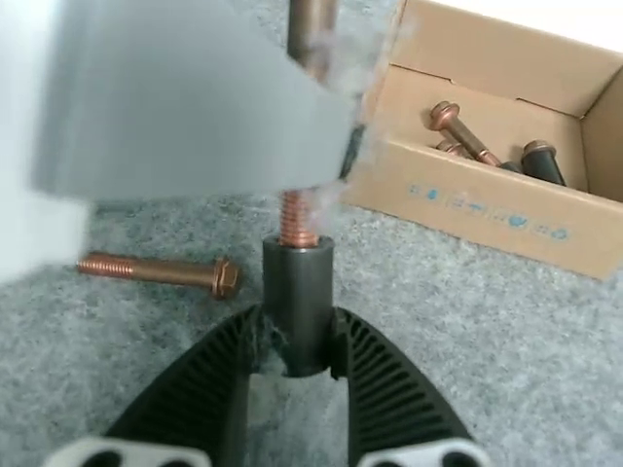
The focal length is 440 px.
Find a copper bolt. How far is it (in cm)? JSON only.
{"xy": [221, 277], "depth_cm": 19.4}
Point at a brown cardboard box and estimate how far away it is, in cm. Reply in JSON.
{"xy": [524, 85], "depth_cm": 31.3}
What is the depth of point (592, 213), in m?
0.204
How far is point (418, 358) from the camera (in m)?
0.193
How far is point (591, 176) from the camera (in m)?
0.279
